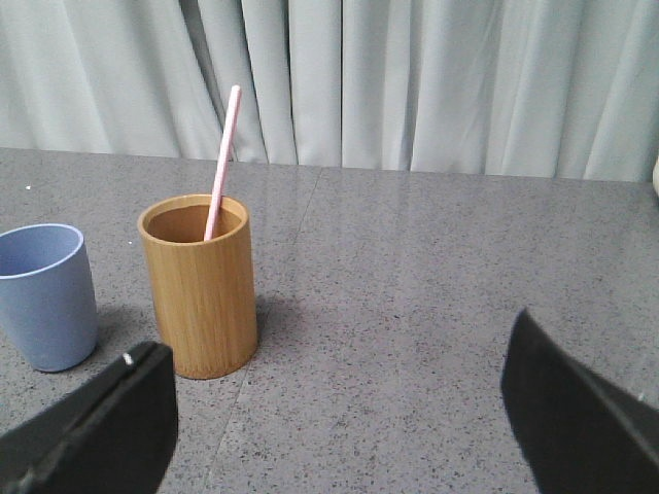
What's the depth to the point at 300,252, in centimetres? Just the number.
58.7
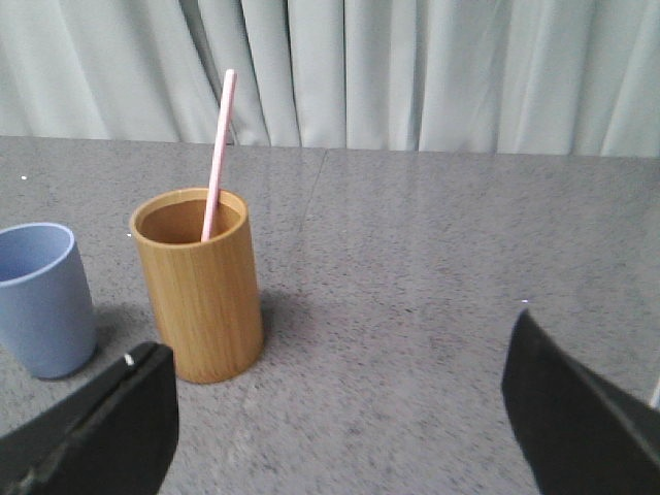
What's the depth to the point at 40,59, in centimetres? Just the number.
77.5
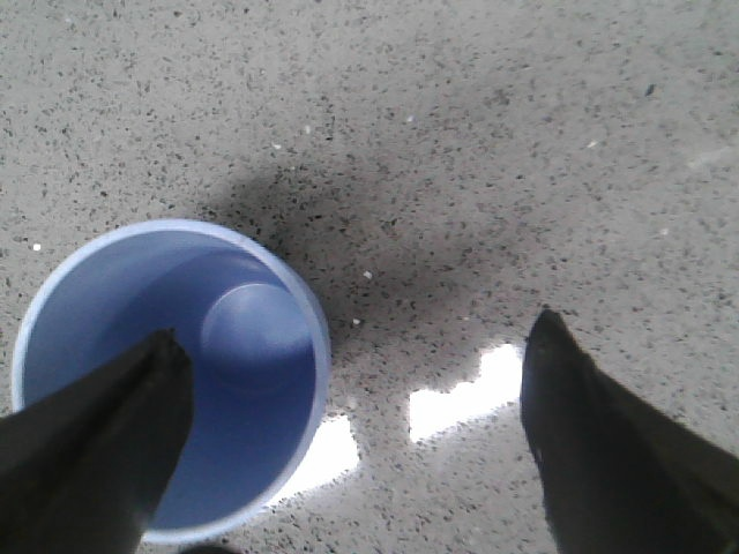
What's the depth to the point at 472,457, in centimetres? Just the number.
24.2
